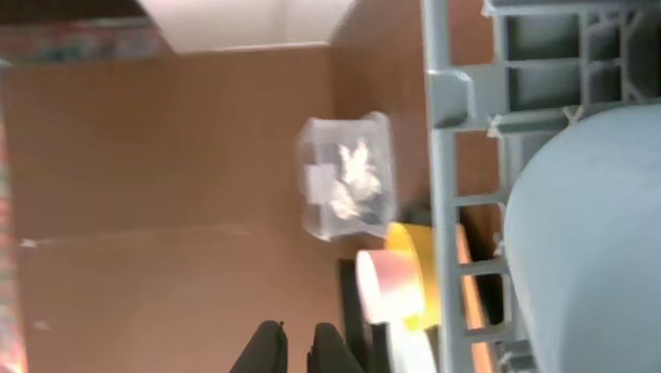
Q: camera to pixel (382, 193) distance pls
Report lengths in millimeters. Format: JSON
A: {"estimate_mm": 741}
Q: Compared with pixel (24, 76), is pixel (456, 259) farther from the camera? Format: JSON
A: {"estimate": false}
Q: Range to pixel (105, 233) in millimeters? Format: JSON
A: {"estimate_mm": 1036}
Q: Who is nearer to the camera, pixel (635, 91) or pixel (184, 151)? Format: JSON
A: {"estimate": "pixel (635, 91)"}
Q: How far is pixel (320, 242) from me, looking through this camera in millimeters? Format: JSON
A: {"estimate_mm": 1119}
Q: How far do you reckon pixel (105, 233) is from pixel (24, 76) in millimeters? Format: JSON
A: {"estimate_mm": 385}
